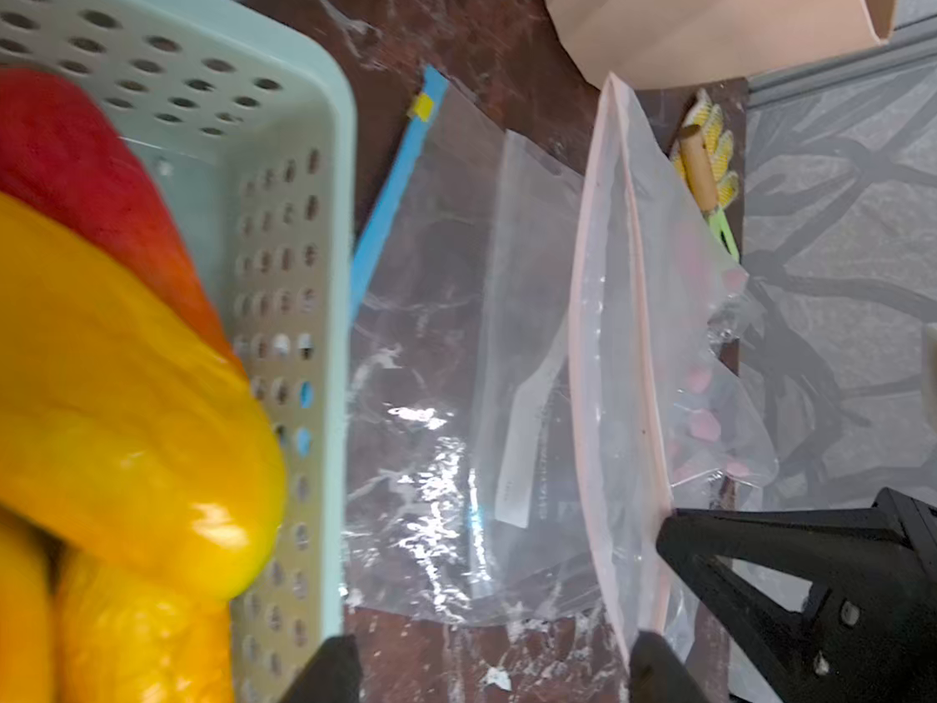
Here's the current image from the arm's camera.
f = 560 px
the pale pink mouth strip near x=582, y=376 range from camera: 0.22 m
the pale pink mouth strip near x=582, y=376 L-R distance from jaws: right by 0.04 m
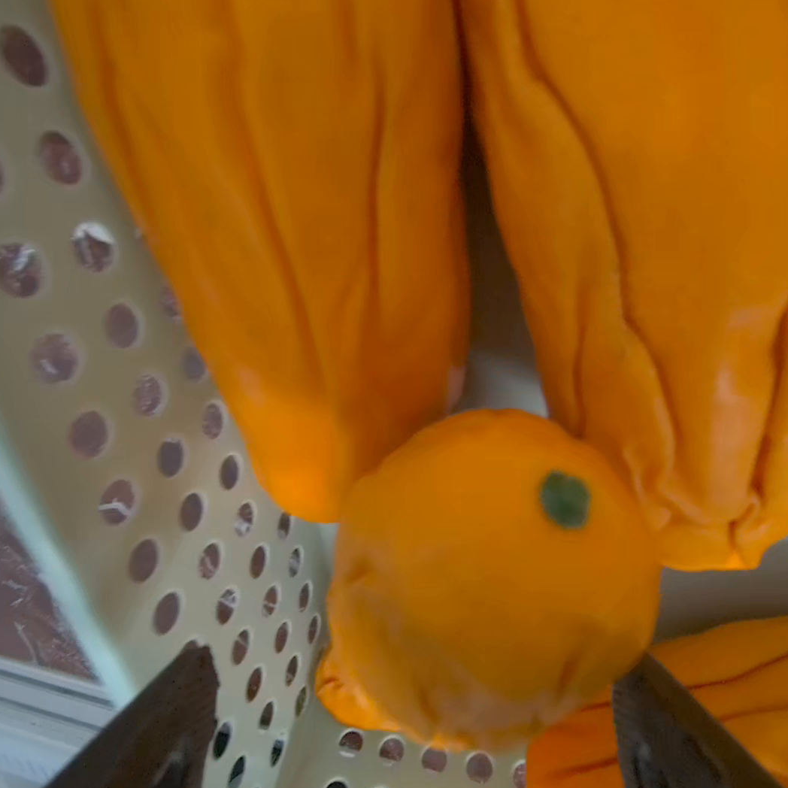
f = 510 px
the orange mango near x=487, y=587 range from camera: 0.07 m
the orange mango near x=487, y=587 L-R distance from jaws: right by 0.01 m
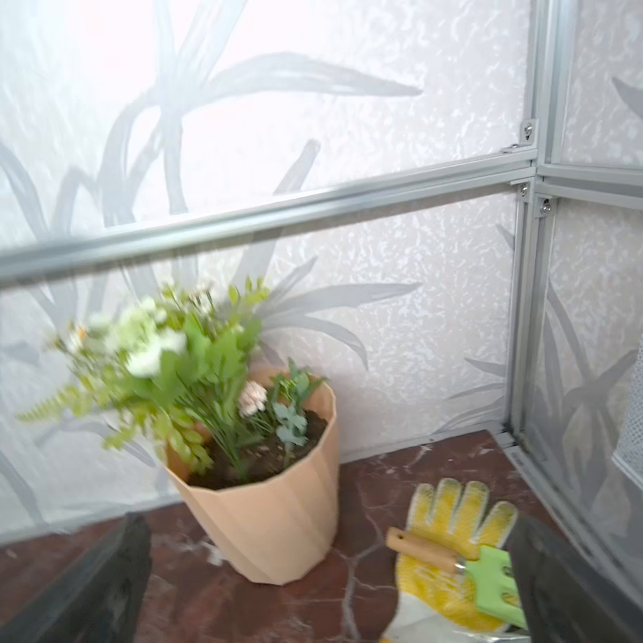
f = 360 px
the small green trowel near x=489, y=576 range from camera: 0.39 m
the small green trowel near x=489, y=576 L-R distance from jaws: right by 0.17 m
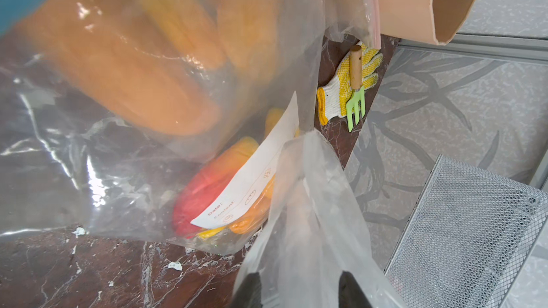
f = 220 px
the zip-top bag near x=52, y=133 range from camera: 0.18 m
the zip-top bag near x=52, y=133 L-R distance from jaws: left by 0.20 m
